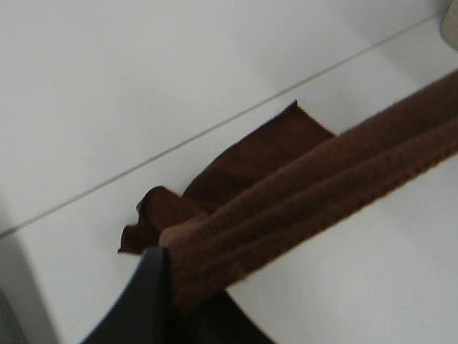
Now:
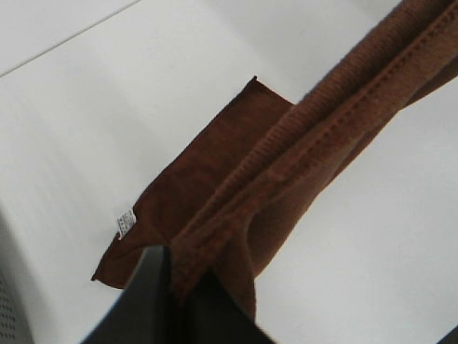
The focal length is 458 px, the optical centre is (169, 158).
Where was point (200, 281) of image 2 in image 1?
on the gripper
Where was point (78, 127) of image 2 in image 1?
hidden
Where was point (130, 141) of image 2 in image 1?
hidden
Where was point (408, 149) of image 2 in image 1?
out of view
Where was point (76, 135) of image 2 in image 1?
hidden
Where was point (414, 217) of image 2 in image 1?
out of view
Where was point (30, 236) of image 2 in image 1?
out of view
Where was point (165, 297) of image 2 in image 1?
on the gripper
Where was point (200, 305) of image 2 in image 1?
on the gripper
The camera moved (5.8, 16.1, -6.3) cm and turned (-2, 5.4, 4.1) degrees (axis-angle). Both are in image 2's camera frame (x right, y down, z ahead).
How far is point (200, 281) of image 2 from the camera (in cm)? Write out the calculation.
In image 1: it moves with the camera, so can't triangulate
Estimated depth ≈ 9.6 cm
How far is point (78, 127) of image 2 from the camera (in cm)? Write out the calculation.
In image 1: hidden, so can't triangulate
Estimated depth ≈ 60.9 cm
